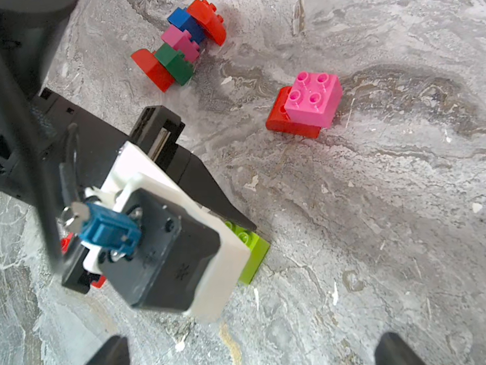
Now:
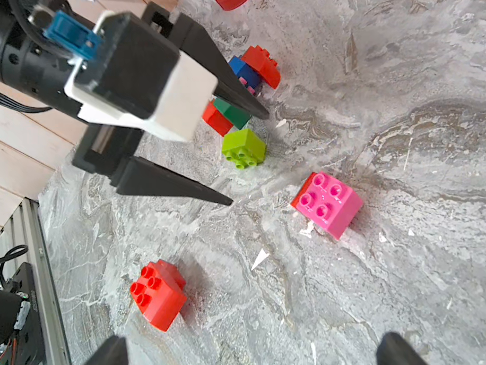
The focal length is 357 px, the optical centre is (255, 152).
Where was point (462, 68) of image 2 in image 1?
[401, 37]
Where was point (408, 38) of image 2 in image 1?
[353, 6]
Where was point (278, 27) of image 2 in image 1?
out of view
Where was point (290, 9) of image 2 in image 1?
out of view
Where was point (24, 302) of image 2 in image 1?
out of view
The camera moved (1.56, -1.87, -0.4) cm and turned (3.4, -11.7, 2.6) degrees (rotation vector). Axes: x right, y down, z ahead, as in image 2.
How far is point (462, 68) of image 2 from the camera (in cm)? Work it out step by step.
In image 1: (401, 37)
Lens distortion: small, but non-square pixels can throw off triangulation
Depth by eye ≈ 27.6 cm
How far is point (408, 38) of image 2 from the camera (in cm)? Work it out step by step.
In image 1: (353, 6)
Lens distortion: small, but non-square pixels can throw off triangulation
Depth by eye ≈ 32.3 cm
